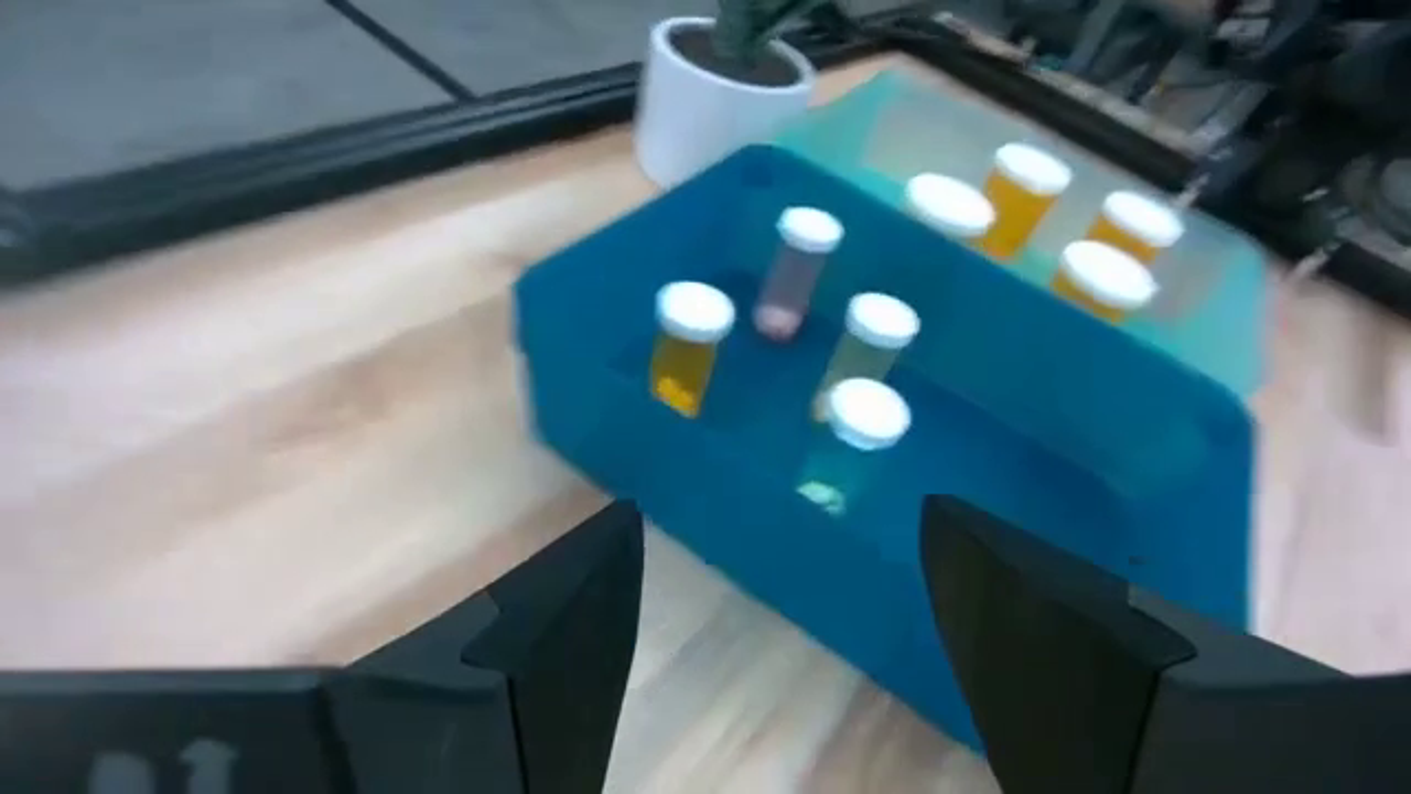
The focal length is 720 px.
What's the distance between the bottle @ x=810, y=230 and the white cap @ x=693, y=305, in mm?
Close to 87 mm.
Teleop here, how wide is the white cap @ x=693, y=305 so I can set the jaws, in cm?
Around 2.8 cm across.
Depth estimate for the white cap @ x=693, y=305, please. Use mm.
Its depth is about 265 mm.
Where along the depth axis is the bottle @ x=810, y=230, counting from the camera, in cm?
The camera is 32.1 cm from the bottle @ x=810, y=230.
